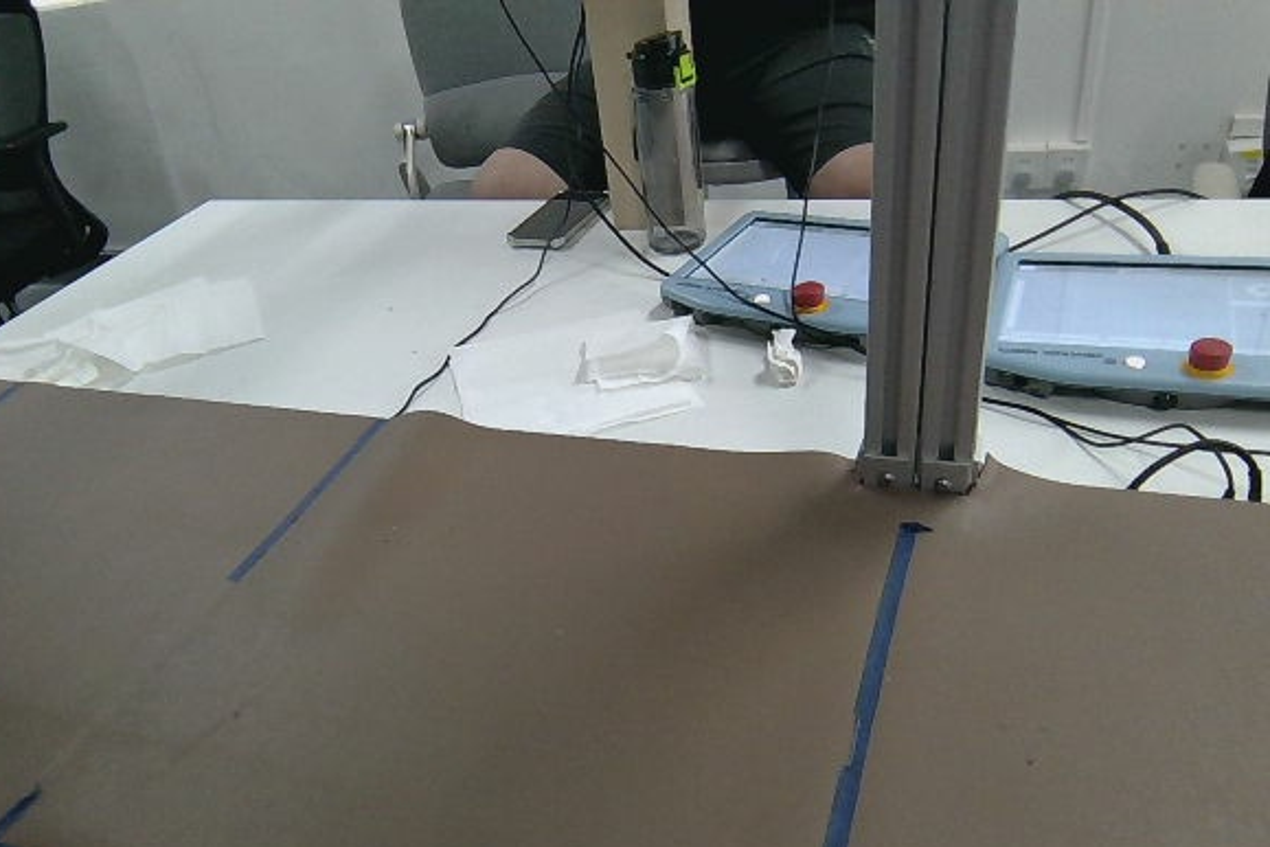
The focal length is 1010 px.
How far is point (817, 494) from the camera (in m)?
0.631
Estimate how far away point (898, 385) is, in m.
0.575
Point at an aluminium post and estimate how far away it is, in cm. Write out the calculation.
Position in the image: (937, 244)
Edge pixels: (871, 242), (992, 248)
Span in pixels = √((992 - 871)² + (248 - 242)²) = 121 px
Real span ≈ 5.9 cm
Distance = focal length · real span / span in pixels = 1010 · 5.9 / 121 = 49.2 cm
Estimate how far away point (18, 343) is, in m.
1.247
